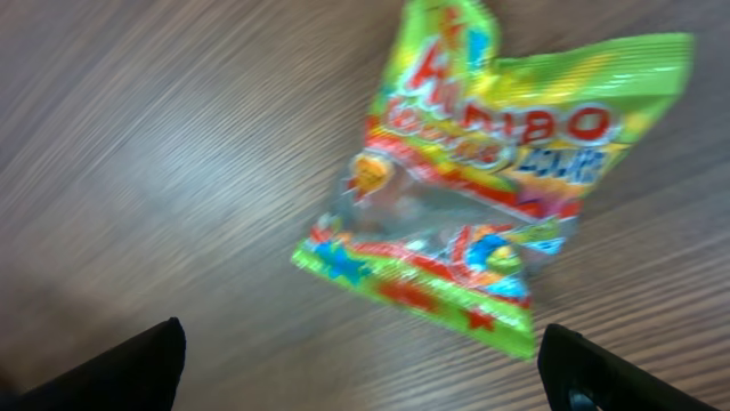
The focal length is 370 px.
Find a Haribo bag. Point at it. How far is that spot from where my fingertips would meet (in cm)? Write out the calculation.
Where the fingertips would meet: at (360, 340), depth ≈ 9.5 cm
Haribo bag: at (500, 133), depth ≈ 19.0 cm
Ahead = object depth - fingertip depth = 19.0 - 9.5 = 9.5 cm
Right of the fingertips ≈ 7.1 cm
Down from the fingertips ≈ -7.1 cm
Straight-line distance = sqrt(ahead^2 + right^2 + down^2) = sqrt(9.5^2 + 7.1^2 + (-7.1)^2) = 13.8 cm
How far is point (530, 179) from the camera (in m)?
0.195
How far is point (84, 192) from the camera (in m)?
0.276
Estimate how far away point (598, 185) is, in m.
0.199
